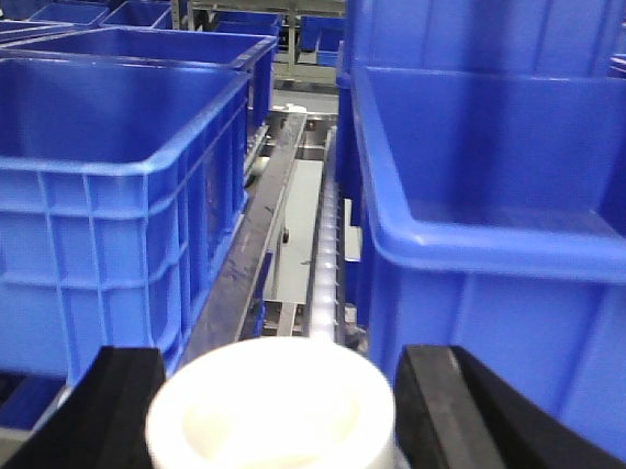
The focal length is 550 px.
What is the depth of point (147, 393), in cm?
9.1
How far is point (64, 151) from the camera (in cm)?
72.5
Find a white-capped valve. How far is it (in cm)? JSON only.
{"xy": [271, 436], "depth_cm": 9.7}
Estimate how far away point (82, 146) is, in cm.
72.3
